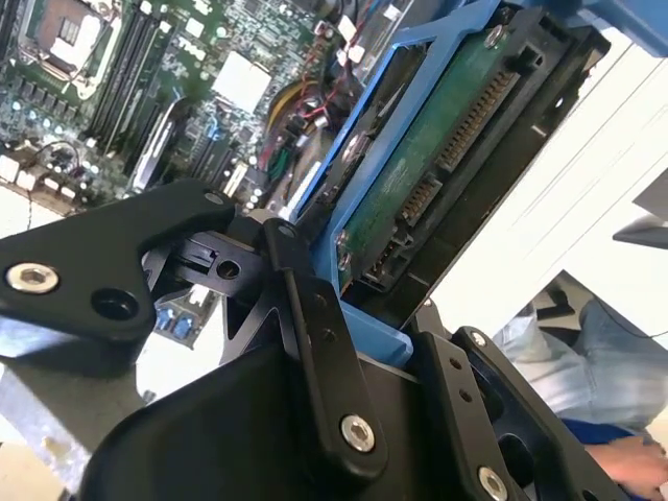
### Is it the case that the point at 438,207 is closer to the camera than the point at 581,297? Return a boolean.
True

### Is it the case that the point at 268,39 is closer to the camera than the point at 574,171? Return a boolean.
True

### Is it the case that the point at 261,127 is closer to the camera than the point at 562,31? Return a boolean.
False

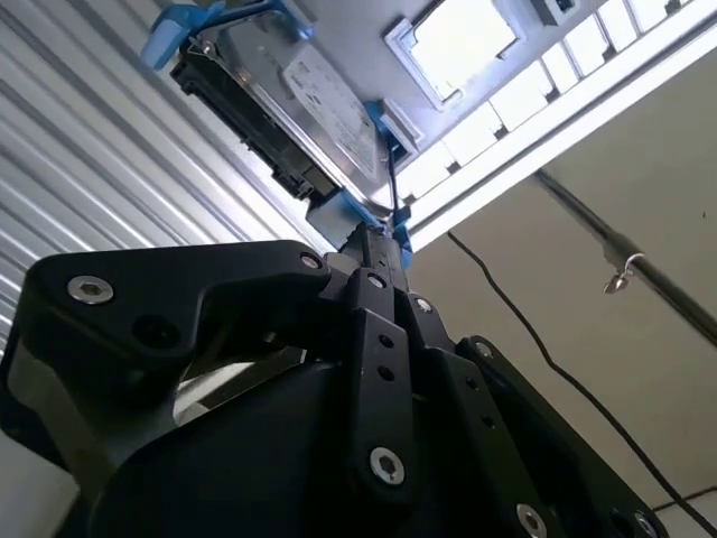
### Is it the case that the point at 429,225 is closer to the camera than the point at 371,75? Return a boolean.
False

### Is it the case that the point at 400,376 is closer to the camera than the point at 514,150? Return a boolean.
True

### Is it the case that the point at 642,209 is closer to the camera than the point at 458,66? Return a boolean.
False

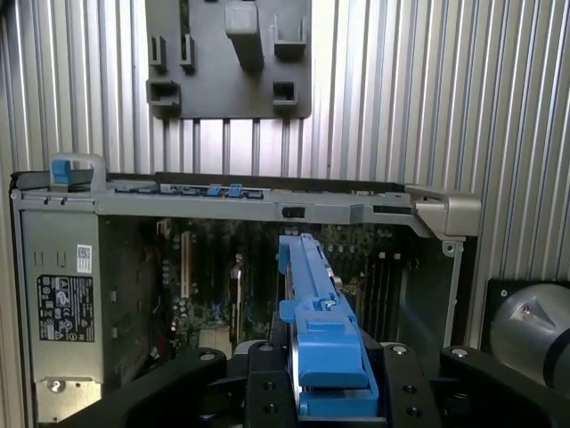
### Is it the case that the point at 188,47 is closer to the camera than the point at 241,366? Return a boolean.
False

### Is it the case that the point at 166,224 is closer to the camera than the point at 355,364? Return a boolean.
False

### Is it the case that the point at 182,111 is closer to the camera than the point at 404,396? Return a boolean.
False

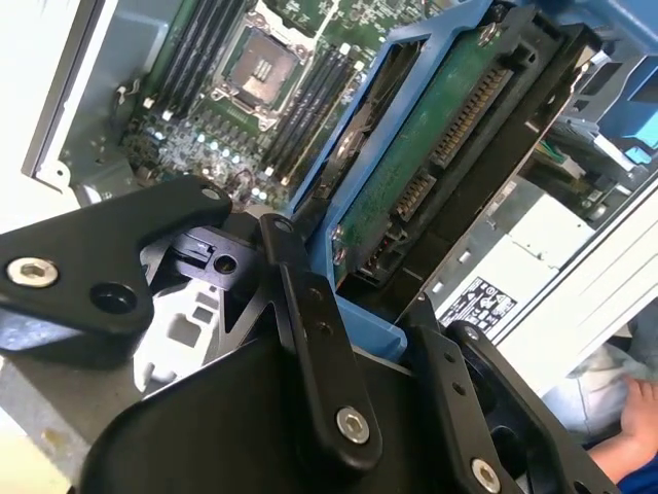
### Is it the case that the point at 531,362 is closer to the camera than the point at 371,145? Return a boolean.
False

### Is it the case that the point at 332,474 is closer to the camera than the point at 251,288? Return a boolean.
True

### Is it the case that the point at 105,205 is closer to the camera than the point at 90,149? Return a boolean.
True

